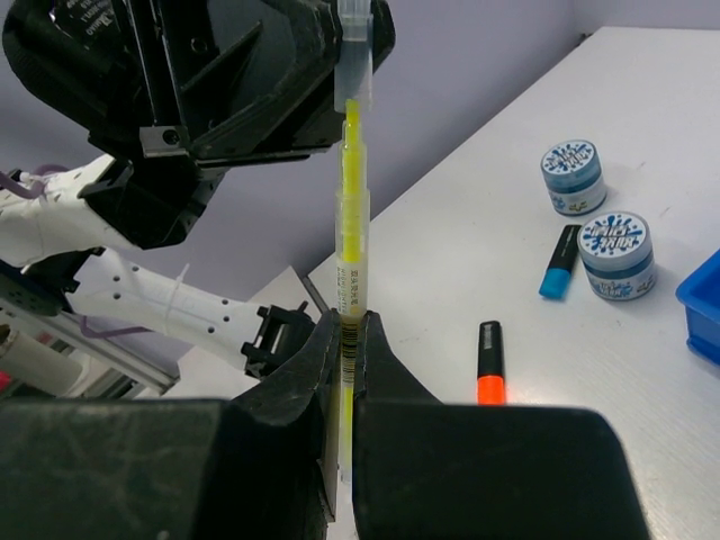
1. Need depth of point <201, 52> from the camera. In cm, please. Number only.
16.1
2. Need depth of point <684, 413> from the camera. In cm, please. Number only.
36.6
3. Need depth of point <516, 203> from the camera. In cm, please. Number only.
62.1
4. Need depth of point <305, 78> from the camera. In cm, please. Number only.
12.0
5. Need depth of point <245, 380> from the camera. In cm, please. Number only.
67.3
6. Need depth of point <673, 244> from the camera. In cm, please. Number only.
46.5
